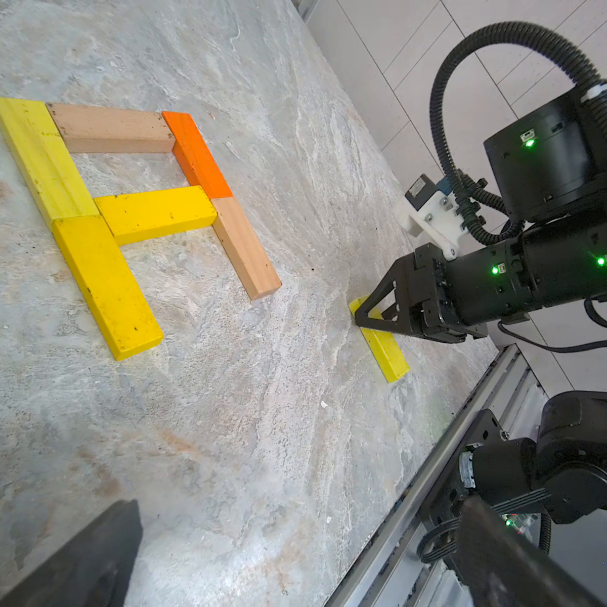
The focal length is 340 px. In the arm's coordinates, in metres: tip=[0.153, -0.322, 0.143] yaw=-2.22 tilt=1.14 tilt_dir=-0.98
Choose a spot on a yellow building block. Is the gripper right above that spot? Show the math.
Yellow building block: at (24, 119)
Going straight down, the gripper lands at: (158, 530)
Offset right in the image ~ -0.139 m
Offset up in the image ~ 0.218 m
Image right, in the arm's axes = (cos(yaw), sin(yaw)) = (cos(-2.22), sin(-2.22)) = (-0.605, -0.797)
Image up, in the arm's axes = (-sin(yaw), cos(yaw)) = (0.797, -0.605)
Move = offset right * image right + offset up * image up = -0.139 * (-0.605, -0.797) + 0.218 * (0.797, -0.605) = (0.258, -0.021) m
Target = tip + move = (0.153, -0.322) + (0.258, -0.021) = (0.411, -0.343) m
Length of the move = sqrt(0.258**2 + (-0.021)**2) = 0.259 m
Lined up (within 0.02 m)? 0.259 >= 0.02, so no
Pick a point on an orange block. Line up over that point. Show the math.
Orange block: at (192, 153)
Going straight down, the gripper lands at: (158, 530)
Offset right in the image ~ -0.034 m, ignoring height (the point only appears right of the landing spot because of the viewpoint)
Offset up in the image ~ 0.272 m
Image right, in the arm's axes = (cos(yaw), sin(yaw)) = (cos(-2.22), sin(-2.22)) = (-0.605, -0.797)
Image up, in the arm's axes = (-sin(yaw), cos(yaw)) = (0.797, -0.605)
Move = offset right * image right + offset up * image up = -0.034 * (-0.605, -0.797) + 0.272 * (0.797, -0.605) = (0.237, -0.137) m
Target = tip + move = (0.153, -0.322) + (0.237, -0.137) = (0.390, -0.459) m
Length of the move = sqrt(0.237**2 + (-0.137)**2) = 0.274 m
Lined up already (within 0.02 m)? 0.274 >= 0.02, so no
